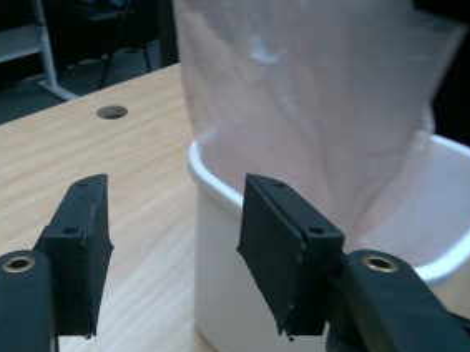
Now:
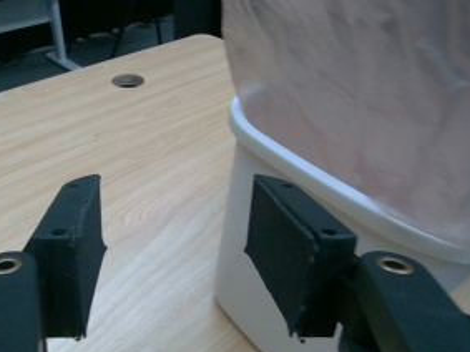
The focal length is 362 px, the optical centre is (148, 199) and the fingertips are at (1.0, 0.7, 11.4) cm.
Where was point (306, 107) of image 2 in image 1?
[251, 155]
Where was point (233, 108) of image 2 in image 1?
[191, 153]
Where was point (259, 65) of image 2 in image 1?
[211, 109]
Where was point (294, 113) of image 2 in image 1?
[243, 161]
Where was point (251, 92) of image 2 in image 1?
[207, 135]
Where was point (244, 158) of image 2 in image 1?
[205, 200]
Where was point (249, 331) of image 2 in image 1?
out of view
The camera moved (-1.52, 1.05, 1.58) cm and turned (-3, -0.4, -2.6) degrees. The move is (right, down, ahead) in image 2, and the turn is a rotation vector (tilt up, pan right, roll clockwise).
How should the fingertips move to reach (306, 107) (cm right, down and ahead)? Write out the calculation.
Match in image 1: (251, 155)
Lens distortion: small
Corrected for the turn = (251, 155) rotated by (3, 0.4, 2.6) degrees = (257, 140)
Parallax in x = 257 - 306 = -49 px
Pixels from centre = 257 - 148 = 109 px
Depth = (focal length * move right - pixels from centre * move ahead) / parallax = (362 * (-1.52) - 109 * 1.58) / (-49) = (-550.24 - 172.22) / (-49) = -722.46 / (-49) = 14.7 cm
Right of the camera = (x - centre x) * depth / focal length = (306 - 148) * 14.7 / 362 = 6.4 cm
Down from the camera = (y - centre y) * depth / focal length = (107 - 199) * 14.7 / 362 = -3.7 cm
From the fingertips = (right, down, depth) - fingertips = (6.4, -3.7, 14.7) - (1.0, 0.7, 11.4) = (5.4, -4.4, 3.3) cm
If I closed now, would that point be between the fingertips? no
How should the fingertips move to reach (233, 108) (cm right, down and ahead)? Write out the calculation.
Match in image 1: (191, 153)
Lens distortion: small
Corrected for the turn = (191, 153) rotated by (3, 0.4, 2.6) degrees = (196, 136)
Parallax in x = 196 - 233 = -37 px
Pixels from centre = 196 - 148 = 48 px
Depth = (focal length * move right - pixels from centre * move ahead) / parallax = (362 * (-1.52) - 48 * 1.58) / (-37) = (-550.24 - 75.84) / (-37) = -626.08 / (-37) = 16.9 cm
Right of the camera = (x - centre x) * depth / focal length = (233 - 148) * 16.9 / 362 = 4.0 cm
Down from the camera = (y - centre y) * depth / focal length = (108 - 199) * 16.9 / 362 = -4.2 cm
From the fingertips = (right, down, depth) - fingertips = (4.0, -4.2, 16.9) - (1.0, 0.7, 11.4) = (3.0, -4.9, 5.5) cm
If I closed now, would that point be between the fingertips? no
